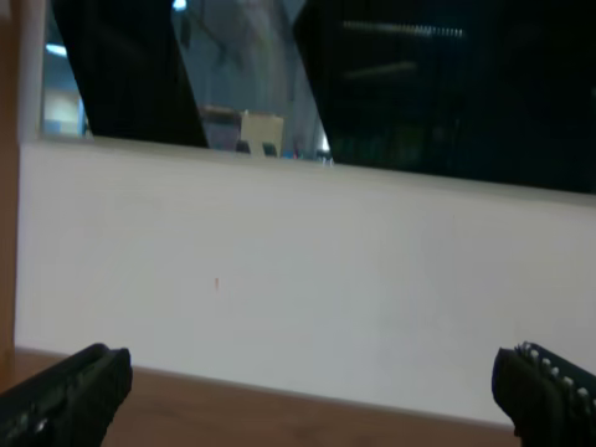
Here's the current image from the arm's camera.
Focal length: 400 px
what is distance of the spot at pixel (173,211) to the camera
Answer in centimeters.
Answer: I'd estimate 65.6 cm.
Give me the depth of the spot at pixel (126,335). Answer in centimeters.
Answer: Maybe 68.7 cm.
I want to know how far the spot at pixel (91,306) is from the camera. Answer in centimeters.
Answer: I'd say 69.0 cm.
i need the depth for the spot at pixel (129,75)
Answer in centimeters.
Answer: Its depth is about 67.4 cm.
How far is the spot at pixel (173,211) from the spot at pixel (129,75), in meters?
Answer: About 0.239 m, straight-line.
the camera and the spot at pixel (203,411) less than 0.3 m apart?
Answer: No.
